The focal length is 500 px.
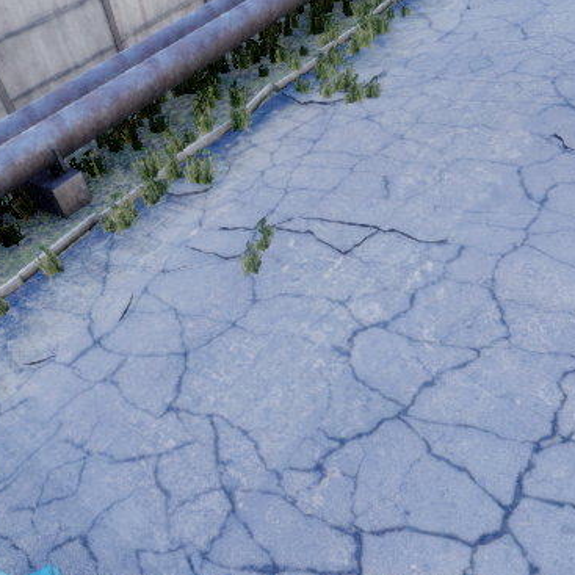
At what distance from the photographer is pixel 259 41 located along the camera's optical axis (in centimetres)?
1220

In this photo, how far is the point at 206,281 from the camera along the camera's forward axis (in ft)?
19.4

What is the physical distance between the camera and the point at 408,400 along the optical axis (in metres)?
4.41

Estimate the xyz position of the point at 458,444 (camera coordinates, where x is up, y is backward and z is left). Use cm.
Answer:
(-124, -407, -129)

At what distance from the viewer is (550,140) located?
7.22 metres

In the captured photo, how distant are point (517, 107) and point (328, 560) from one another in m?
6.95

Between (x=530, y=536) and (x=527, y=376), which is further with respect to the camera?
(x=527, y=376)

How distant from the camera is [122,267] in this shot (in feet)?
20.8

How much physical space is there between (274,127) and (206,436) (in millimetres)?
5947

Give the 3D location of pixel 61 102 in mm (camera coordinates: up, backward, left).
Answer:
(2962, -7904, 3660)

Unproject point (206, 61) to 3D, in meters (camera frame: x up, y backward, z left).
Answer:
(3.89, -9.04, 1.49)

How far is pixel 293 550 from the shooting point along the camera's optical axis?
351cm

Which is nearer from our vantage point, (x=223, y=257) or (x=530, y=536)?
(x=530, y=536)

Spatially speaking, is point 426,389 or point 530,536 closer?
point 530,536

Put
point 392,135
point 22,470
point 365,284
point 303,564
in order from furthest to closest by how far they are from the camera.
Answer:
point 392,135, point 365,284, point 22,470, point 303,564

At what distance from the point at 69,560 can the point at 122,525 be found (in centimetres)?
48

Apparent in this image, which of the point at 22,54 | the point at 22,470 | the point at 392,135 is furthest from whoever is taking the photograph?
the point at 22,54

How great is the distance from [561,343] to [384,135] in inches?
170

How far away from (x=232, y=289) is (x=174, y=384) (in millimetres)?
1433

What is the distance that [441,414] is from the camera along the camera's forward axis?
4279 millimetres

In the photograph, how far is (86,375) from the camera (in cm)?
498

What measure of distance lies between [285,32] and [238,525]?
36.9ft

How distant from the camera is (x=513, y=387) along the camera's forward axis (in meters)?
4.42
